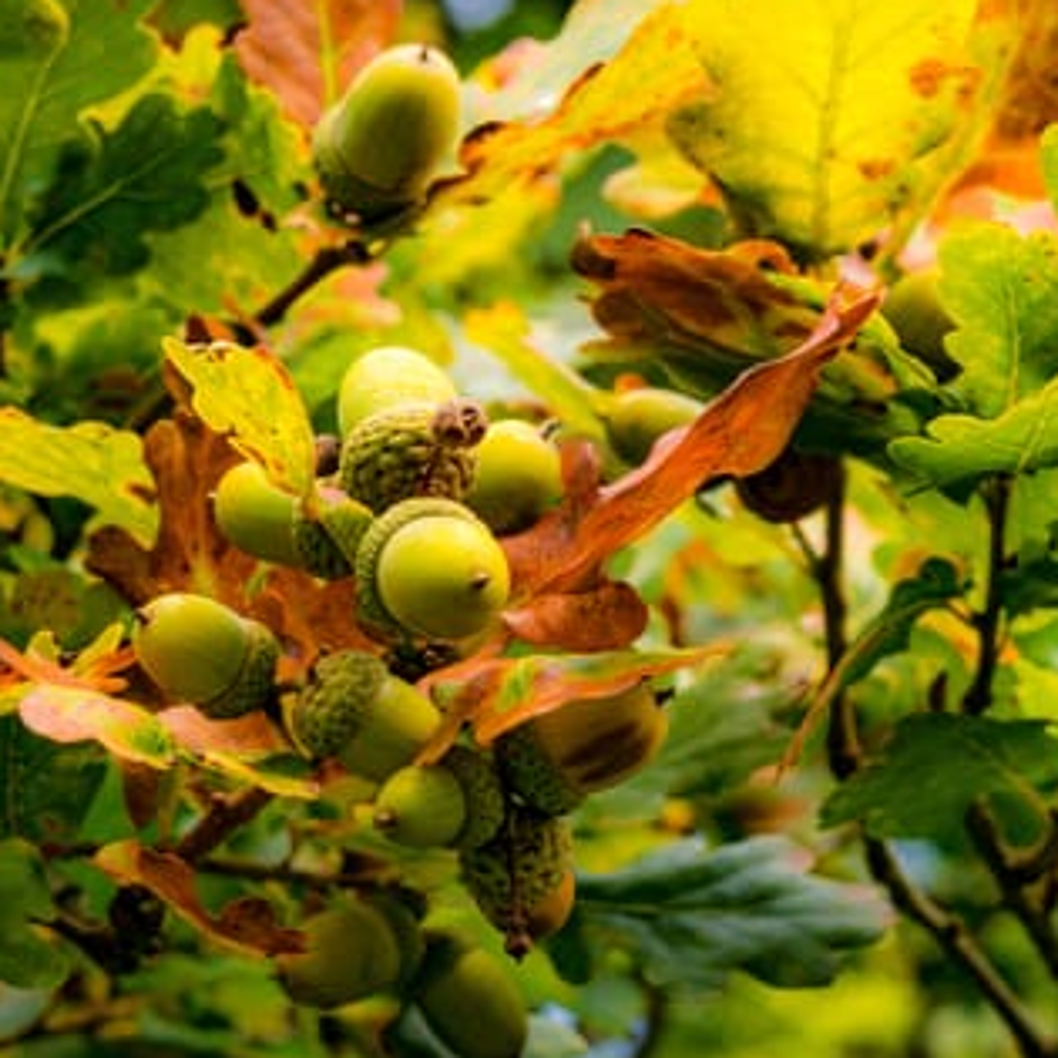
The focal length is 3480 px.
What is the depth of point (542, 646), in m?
0.454
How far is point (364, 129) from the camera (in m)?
0.515
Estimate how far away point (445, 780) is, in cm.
46.4
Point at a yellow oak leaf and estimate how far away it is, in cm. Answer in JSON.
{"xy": [827, 82], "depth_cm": 51.5}
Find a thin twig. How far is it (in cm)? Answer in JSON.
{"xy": [992, 599], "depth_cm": 51.9}
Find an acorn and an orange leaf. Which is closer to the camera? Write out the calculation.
Acorn: at (391, 136), depth: about 51.4 cm
Orange leaf: at (686, 461), depth: about 45.0 cm
Compare the depths: 45.0 < 51.4
Closer to the camera: orange leaf
